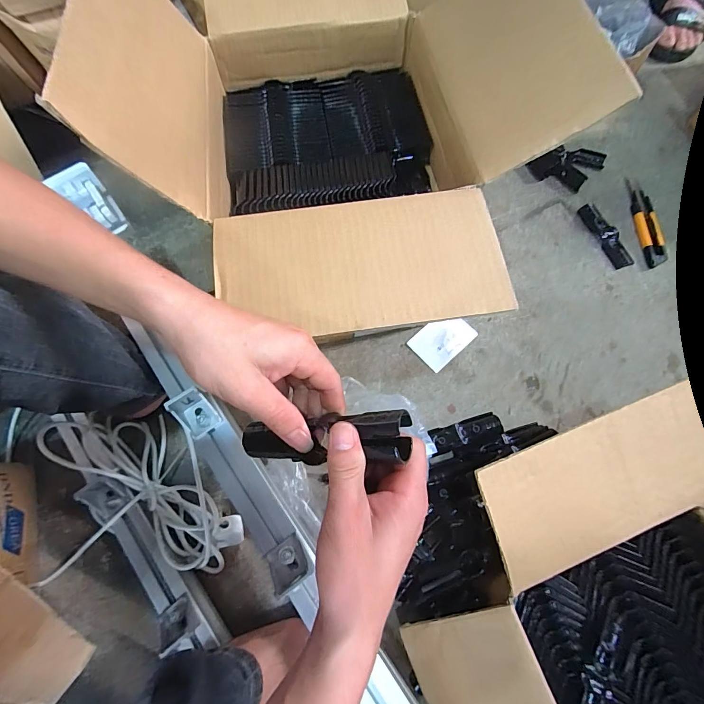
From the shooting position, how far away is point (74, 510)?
52.8cm

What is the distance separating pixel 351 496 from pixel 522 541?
0.741 ft

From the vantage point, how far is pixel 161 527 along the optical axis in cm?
47.7

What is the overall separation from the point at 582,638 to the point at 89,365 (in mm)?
579

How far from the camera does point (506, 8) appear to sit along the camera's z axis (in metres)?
0.426

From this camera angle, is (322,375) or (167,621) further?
(167,621)

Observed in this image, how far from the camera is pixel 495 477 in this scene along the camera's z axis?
0.348 m

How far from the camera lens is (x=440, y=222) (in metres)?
0.362

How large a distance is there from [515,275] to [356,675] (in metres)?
0.606

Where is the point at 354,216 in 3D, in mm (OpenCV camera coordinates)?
(2, -129, 360)

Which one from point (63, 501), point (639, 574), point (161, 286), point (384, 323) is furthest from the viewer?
point (63, 501)

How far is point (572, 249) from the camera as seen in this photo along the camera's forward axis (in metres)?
0.657

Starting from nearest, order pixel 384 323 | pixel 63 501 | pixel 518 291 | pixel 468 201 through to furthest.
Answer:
pixel 384 323, pixel 468 201, pixel 63 501, pixel 518 291

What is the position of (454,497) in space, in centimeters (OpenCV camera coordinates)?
(13.2, 18.7, 48.5)

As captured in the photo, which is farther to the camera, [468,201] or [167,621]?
[167,621]

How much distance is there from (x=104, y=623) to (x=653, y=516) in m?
0.658

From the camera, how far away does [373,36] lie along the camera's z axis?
20.34 inches

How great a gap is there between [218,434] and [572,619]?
43.9 centimetres

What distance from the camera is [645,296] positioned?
0.620 metres

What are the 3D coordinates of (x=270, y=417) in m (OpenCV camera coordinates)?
(-0.055, 0.044, 0.251)

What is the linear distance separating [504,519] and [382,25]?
625mm

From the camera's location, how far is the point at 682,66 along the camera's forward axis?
0.798 metres
